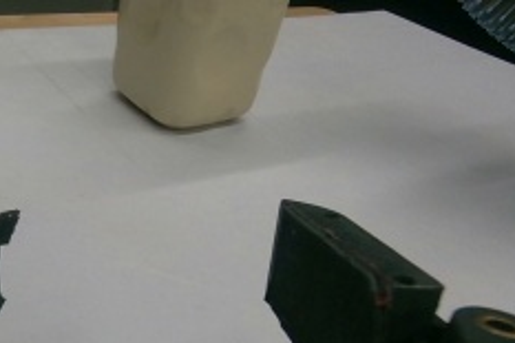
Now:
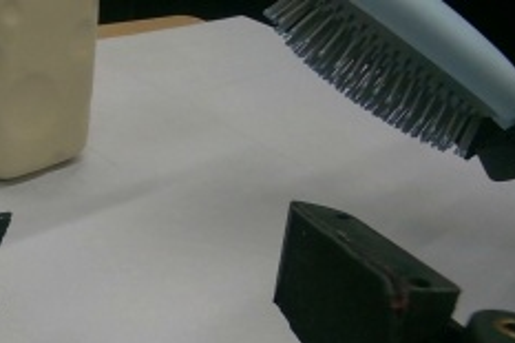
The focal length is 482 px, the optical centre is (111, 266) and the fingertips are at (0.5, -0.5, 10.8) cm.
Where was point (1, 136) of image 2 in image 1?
[188, 84]
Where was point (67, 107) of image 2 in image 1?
[249, 65]
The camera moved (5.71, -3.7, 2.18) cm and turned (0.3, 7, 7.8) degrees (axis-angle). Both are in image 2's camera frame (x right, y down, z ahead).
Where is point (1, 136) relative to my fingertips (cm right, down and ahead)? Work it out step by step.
Same point in image 1: (188, 84)
Lens distortion: small
Corrected for the turn = (188, 84) rotated by (-0.3, -7, -7.8) degrees = (104, 84)
Disparity in x = 104 - 1 = 103 px
Pixels from centre = 104 - 111 = -7 px
Depth = (focal length * move right - pixels from centre * move ahead) / disparity = (482 * 5.71 - (-7) * 2.18) / 103 = (2752.22 - (-15.26)) / 103 = 2767.48 / 103 = 26.9 cm
Right of the camera = (x - centre x) * depth / focal length = (1 - 111) * 26.9 / 482 = -6.1 cm
Down from the camera = (y - centre y) * depth / focal length = (136 - 266) * 26.9 / 482 = -7.3 cm
Offset = (right, down, depth) - fingertips = (-6.1, -7.3, 26.9) - (0.5, -0.5, 10.8) = (-6.6, -6.8, 16.1) cm
Is that point where the fingertips would close? no
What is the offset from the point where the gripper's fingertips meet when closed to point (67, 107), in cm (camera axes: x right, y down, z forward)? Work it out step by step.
Same point in image 1: (249, 65)
Lens distortion: small
Corrected for the turn = (249, 65) rotated by (-0.3, -7, -7.8) degrees = (160, 60)
Disparity in x = 160 - 67 = 93 px
Pixels from centre = 160 - 111 = 49 px
Depth = (focal length * move right - pixels from centre * move ahead) / disparity = (482 * 5.71 - 49 * 2.18) / 93 = (2752.22 - 106.82) / 93 = 2645.4 / 93 = 28.4 cm
Right of the camera = (x - centre x) * depth / focal length = (67 - 111) * 28.4 / 482 = -2.6 cm
Down from the camera = (y - centre y) * depth / focal length = (107 - 266) * 28.4 / 482 = -9.4 cm
Offset = (right, down, depth) - fingertips = (-2.6, -9.4, 28.4) - (0.5, -0.5, 10.8) = (-3.1, -8.9, 17.6) cm
Is that point where the fingertips would close? no
